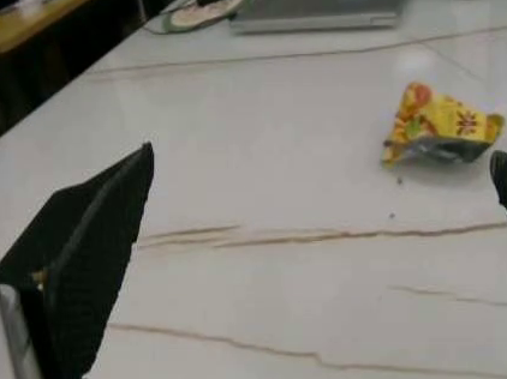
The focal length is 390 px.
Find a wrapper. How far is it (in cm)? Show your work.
Location: (440, 126)
Opposite edges: (394, 120), (480, 155)
Span in pixels = sqrt((480 - 394)**2 + (155 - 120)**2) = 93 px
True span ~ 8.8 cm
Distance = focal length * true span / span in pixels = 390 * 8.8 / 93 = 36.9 cm
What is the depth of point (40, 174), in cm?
55.3
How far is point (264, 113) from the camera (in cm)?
51.3
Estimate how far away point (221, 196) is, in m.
0.418
